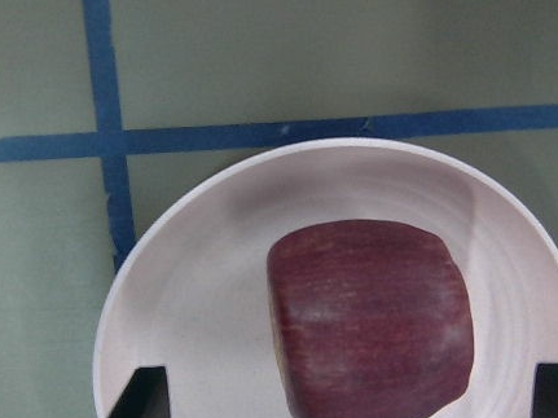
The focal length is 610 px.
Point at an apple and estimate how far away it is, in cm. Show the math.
Pixel: (369, 326)
Edges: (276, 338), (470, 313)
Size in the image = √((470 - 276)² + (338 - 313)²) = 196 px
Real size ≈ 6.3 cm
Depth = focal length × real size / size in the image = 610 × 6.3 / 196 = 19.6 cm
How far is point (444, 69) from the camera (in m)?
0.24
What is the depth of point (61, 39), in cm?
22.7
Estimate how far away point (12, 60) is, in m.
0.23
